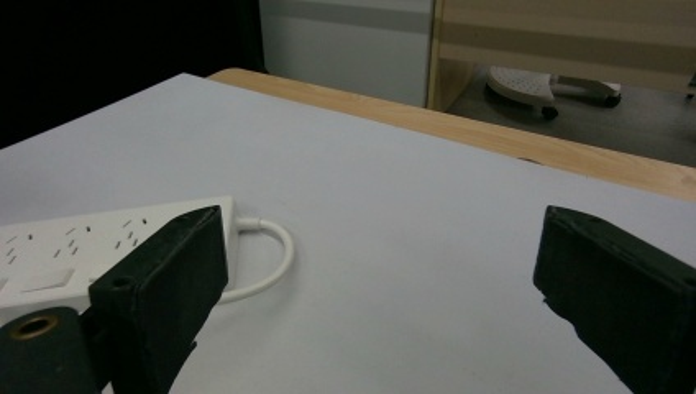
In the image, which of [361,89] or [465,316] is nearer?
[465,316]

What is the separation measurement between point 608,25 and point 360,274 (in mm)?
1297

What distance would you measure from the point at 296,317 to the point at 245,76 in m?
0.505

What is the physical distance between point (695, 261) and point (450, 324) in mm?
187

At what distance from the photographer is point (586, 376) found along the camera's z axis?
0.197m

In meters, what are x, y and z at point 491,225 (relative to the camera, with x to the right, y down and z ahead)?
(0.118, 0.024, 0.291)

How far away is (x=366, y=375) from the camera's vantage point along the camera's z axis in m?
0.205

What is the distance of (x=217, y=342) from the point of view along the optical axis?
22.6 centimetres

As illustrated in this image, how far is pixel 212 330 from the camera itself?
23.2 centimetres

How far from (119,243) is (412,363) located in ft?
0.742

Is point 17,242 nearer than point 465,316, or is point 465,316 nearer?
point 465,316

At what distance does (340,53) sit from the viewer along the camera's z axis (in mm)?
1489

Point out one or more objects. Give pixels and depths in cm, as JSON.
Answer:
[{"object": "strip", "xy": [74, 247], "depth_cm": 26.5}]

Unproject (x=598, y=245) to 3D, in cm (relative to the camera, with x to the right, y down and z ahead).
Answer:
(5.3, 1.0, 7.4)

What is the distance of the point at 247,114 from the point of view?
0.471 meters

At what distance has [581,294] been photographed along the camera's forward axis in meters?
0.078

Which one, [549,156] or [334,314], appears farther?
[549,156]

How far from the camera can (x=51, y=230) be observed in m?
0.280
